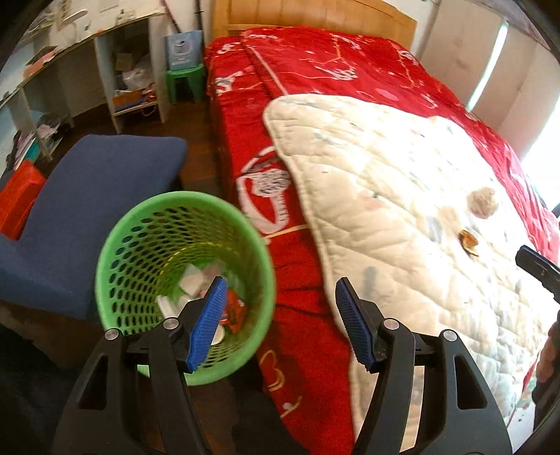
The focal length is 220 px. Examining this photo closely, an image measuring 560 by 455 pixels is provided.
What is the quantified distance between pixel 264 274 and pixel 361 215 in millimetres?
134

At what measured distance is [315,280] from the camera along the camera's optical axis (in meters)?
0.249

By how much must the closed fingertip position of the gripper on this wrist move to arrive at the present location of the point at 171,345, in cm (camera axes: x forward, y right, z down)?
(-7.1, -3.8, 0.7)

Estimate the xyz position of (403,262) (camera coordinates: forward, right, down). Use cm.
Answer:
(19.5, 12.5, 3.7)

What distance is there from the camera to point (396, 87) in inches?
27.83

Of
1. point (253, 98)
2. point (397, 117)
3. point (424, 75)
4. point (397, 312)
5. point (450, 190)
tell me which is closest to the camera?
point (397, 312)

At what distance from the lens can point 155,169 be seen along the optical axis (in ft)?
1.182

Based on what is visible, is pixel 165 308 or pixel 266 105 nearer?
pixel 165 308

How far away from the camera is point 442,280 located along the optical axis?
0.614ft

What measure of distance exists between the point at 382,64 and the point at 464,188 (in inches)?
47.40

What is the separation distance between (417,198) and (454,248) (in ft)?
0.288

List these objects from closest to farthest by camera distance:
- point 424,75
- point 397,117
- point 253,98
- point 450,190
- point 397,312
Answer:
point 397,312
point 450,190
point 397,117
point 253,98
point 424,75

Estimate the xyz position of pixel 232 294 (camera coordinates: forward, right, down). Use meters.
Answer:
(0.402, -0.096, 0.134)

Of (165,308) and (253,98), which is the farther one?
(253,98)

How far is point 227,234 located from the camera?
0.348 meters

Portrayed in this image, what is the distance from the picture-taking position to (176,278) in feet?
1.480

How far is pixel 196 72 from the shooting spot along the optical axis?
3.632ft

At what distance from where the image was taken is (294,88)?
0.449 metres

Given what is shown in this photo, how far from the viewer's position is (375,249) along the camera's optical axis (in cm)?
20.8

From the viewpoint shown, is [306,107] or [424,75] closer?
[306,107]

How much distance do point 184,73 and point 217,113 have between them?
93.2 centimetres

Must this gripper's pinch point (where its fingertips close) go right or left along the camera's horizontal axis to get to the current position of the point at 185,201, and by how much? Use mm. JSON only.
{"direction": "left", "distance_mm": 142}

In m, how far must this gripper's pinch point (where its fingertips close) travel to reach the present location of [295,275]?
0.134

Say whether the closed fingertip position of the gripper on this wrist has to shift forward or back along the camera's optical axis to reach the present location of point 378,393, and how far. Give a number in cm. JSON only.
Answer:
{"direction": "back", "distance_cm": 8.7}

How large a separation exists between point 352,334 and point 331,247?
0.154 metres

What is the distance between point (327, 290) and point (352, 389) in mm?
114

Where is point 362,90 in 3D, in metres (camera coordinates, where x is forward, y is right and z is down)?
(0.547, 0.256, -0.429)
